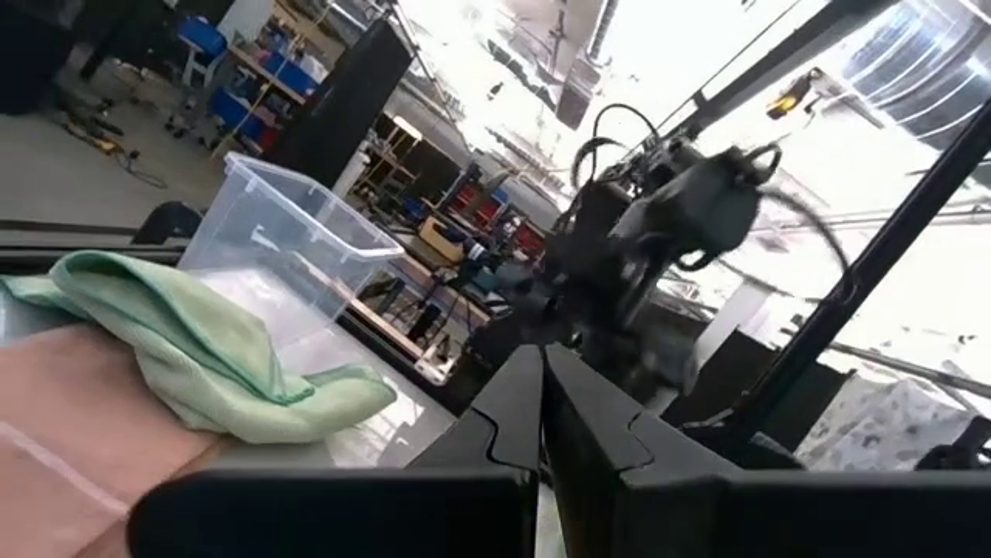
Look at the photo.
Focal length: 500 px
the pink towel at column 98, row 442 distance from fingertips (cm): 32.0
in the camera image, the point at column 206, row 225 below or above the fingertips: above
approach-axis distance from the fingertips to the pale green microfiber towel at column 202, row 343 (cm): 25.4
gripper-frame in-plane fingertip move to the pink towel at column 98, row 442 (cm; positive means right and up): -24.9, -13.5
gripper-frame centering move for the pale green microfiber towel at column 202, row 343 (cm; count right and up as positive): -24.4, -12.2
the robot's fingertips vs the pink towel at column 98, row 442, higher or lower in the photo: higher
